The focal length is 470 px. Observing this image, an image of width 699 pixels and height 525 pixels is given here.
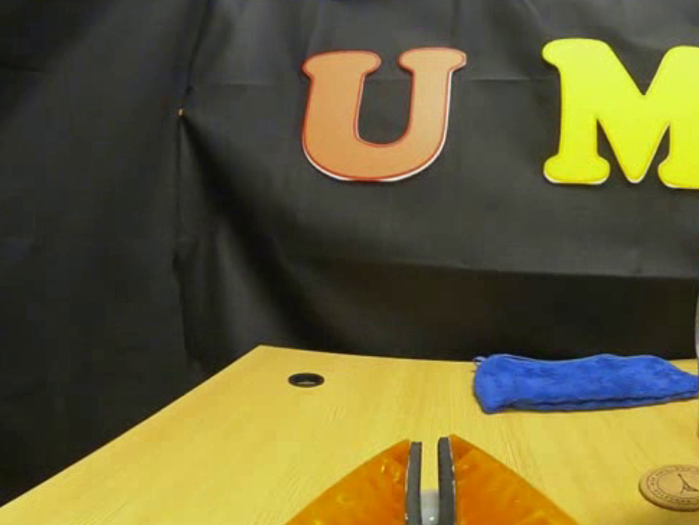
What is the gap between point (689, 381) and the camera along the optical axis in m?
0.49

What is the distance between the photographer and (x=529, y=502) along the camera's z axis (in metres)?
0.10

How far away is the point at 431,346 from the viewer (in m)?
0.76

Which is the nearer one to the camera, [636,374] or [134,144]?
[636,374]

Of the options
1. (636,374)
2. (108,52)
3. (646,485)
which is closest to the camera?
(646,485)

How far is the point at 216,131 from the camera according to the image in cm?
86.5

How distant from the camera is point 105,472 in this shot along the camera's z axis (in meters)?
0.34

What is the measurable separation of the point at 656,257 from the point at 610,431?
35.6 centimetres

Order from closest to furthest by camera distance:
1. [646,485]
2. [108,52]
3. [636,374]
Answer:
[646,485] < [636,374] < [108,52]

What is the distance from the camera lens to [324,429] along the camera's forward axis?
0.48m

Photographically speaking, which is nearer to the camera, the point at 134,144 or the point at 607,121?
the point at 607,121

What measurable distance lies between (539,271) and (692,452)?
402 millimetres

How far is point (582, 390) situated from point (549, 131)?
471 mm

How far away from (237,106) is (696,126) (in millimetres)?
862

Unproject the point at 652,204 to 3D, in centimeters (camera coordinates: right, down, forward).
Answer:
(48.2, -10.8, 61.9)

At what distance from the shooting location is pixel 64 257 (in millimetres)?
681

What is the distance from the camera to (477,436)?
45.8 centimetres

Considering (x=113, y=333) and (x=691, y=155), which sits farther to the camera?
(x=113, y=333)

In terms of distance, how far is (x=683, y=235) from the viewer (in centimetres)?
59.9

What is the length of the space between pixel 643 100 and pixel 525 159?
0.25m

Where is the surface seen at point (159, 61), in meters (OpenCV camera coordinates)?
(-0.409, -0.454, 0.804)

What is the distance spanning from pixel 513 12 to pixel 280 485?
900 millimetres

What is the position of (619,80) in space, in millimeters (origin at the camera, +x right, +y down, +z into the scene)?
(446, -360, 629)
